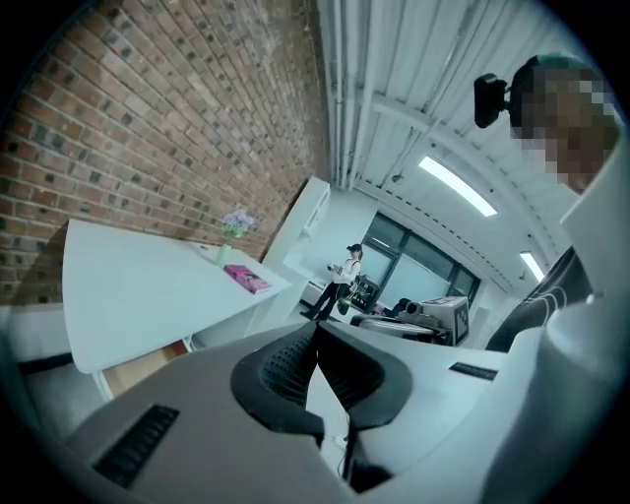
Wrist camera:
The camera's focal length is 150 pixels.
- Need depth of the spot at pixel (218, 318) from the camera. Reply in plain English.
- 41.6 centimetres.
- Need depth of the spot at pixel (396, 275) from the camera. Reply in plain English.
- 332.5 centimetres.
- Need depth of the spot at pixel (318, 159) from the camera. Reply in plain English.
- 205.4 centimetres.
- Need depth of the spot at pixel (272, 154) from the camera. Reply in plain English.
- 113.9 centimetres.
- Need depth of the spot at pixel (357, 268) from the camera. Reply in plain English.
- 269.0 centimetres.
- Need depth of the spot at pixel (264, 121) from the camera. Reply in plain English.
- 84.4 centimetres.
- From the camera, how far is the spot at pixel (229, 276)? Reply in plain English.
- The depth is 74.6 centimetres.
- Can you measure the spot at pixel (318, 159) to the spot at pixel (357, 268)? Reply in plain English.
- I'd say 196.9 centimetres.
